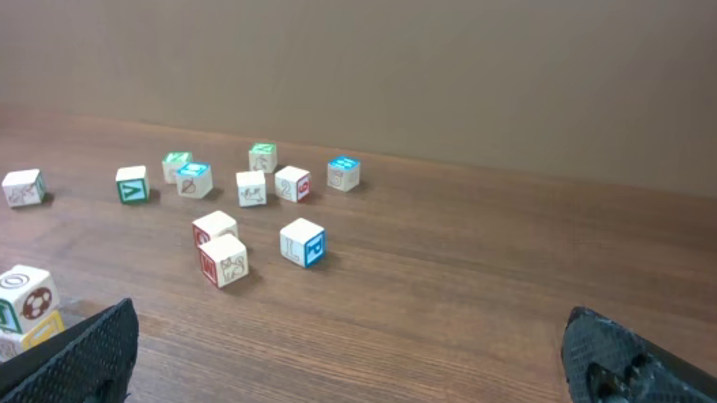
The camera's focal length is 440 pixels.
From the fingertips, how far forward (along the gripper axis) is the pale cube located at (x=18, y=297) (millimetres)? Digits only. 144
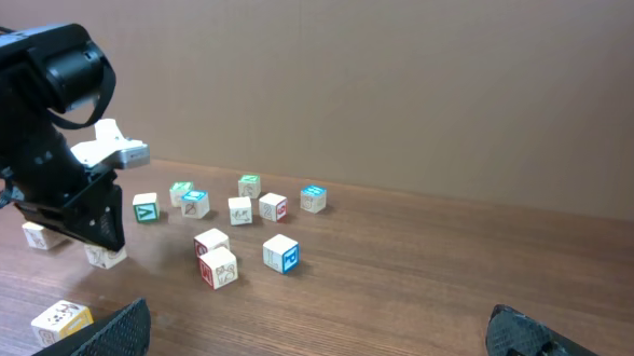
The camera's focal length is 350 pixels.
From the fingertips, how far forward (along the gripper axis) is the pale cube located at (x=65, y=318) (millimetres)? Digits only. 147
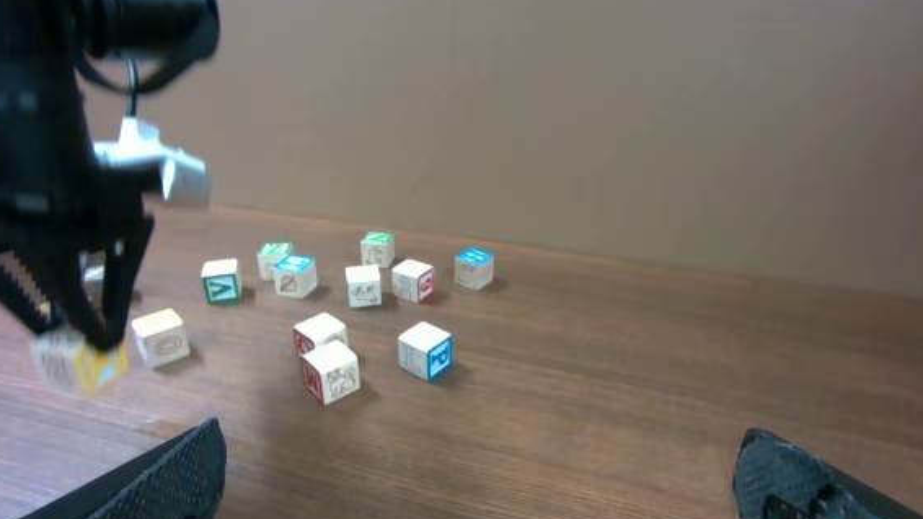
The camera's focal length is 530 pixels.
From the fingertips, how far forward (along the gripper axis) is the blue-faced cube located at (x=426, y=341) (millimetres)? Digits only. 265
